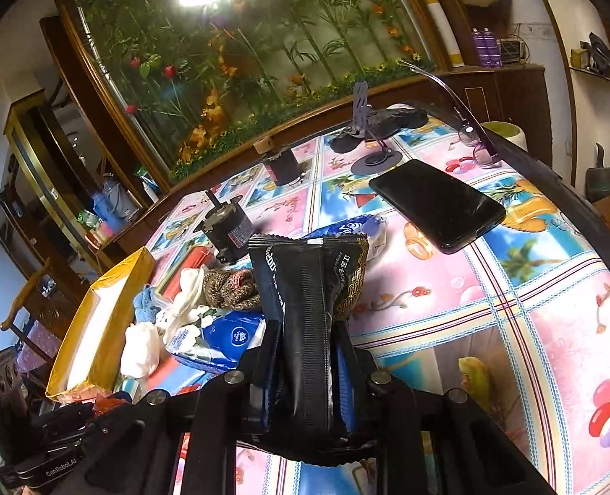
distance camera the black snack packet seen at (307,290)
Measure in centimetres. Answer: It's 11.5 centimetres away.
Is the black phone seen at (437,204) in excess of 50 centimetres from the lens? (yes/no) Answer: No
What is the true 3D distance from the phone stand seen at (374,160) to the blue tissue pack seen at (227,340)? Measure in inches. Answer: Best guess: 12.8 inches.
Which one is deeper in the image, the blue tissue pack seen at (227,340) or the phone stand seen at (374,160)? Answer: The phone stand is the more distant one.
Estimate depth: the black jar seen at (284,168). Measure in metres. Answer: About 0.452 metres.
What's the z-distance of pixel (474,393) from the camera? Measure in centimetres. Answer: I'd say 10.2 centimetres.
